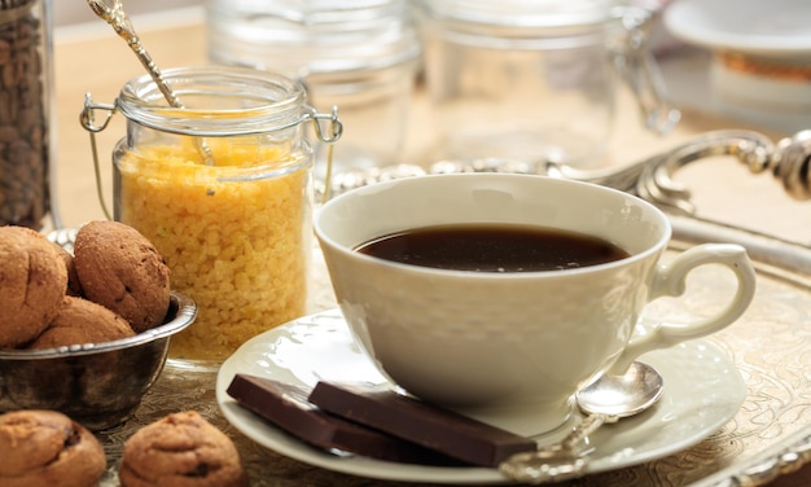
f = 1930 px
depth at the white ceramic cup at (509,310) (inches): 20.3
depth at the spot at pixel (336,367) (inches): 22.7
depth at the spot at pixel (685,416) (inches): 21.4
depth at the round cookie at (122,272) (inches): 21.5
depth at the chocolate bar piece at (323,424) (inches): 20.0
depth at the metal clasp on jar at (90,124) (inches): 24.1
